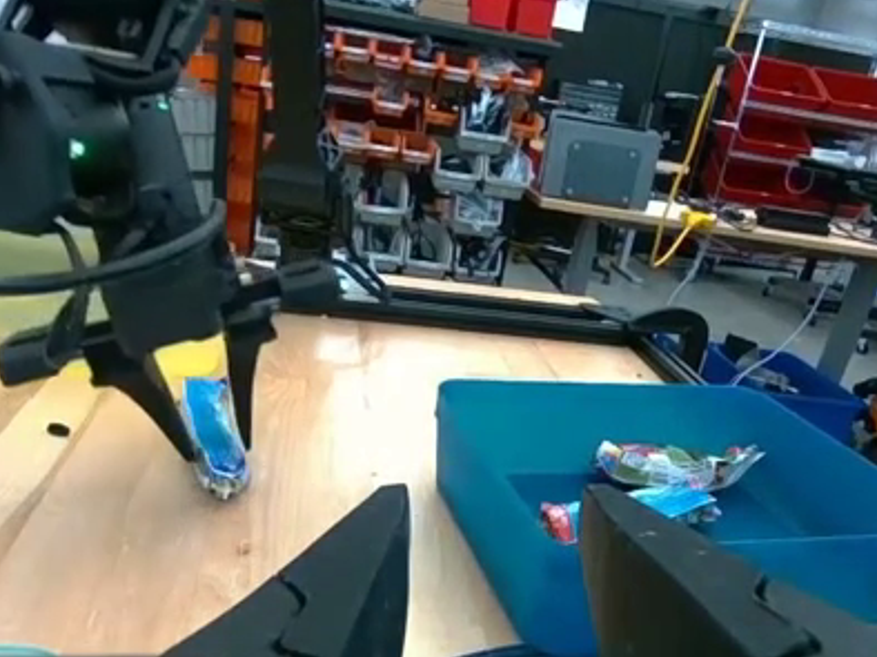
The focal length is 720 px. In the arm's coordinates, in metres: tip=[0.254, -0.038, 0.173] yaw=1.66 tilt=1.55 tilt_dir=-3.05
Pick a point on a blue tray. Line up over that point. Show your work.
Blue tray: at (855, 508)
Spot straight below the gripper: below the image
Offset right in the image ≈ 0.276 m
Offset up in the image ≈ 0.292 m
Image right, in the arm's axes = (cos(yaw), sin(yaw)) = (cos(1.66), sin(1.66)) = (-0.089, 0.996)
Image up, in the arm's axes = (-sin(yaw), cos(yaw)) = (-0.996, -0.089)
Move = offset right · image right + offset up · image up = 0.276 · (-0.089, 0.996) + 0.292 · (-0.996, -0.089) = (-0.315, 0.249) m
Goal = tip + move = (0.254, -0.038) + (-0.315, 0.249) = (-0.061, 0.211) m
Distance to move = √((-0.315)² + 0.249²) = 0.402 m
Lined up to begin with (within 0.02 m)? 0.402 ≥ 0.02, so no
